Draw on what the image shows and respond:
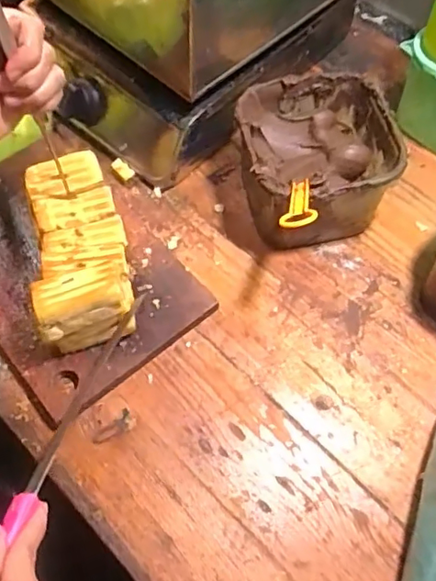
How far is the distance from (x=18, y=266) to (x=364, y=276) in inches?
14.15

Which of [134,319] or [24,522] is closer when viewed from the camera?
[24,522]

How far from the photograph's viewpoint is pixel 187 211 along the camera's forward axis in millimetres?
628

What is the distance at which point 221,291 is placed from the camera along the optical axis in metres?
0.574

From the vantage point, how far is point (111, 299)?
469 millimetres

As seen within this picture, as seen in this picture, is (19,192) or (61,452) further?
(19,192)

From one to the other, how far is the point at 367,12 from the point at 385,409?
0.571 m

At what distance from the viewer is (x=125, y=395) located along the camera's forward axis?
520mm

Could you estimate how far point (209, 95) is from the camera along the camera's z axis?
0.585 m

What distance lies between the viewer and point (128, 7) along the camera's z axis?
25.65 inches

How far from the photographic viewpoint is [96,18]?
26.19 inches

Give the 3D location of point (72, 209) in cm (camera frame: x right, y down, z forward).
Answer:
(-14.2, -7.9, 54.0)

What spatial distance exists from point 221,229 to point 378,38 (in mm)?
388

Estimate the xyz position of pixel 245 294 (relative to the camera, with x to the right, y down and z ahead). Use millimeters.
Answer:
(28, 4, 573)

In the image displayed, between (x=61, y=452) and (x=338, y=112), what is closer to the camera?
(x=61, y=452)

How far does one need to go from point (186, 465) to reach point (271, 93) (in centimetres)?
37.8

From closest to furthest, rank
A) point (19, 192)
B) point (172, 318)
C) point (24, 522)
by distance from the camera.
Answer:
point (24, 522), point (172, 318), point (19, 192)

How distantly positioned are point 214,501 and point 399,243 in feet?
1.098

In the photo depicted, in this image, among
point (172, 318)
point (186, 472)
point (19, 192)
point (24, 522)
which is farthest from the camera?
point (19, 192)

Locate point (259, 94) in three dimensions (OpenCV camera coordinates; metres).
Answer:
(0.042, -0.201, 0.576)

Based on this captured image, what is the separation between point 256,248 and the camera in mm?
627

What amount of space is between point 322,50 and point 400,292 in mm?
360

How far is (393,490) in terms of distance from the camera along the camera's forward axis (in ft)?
1.583
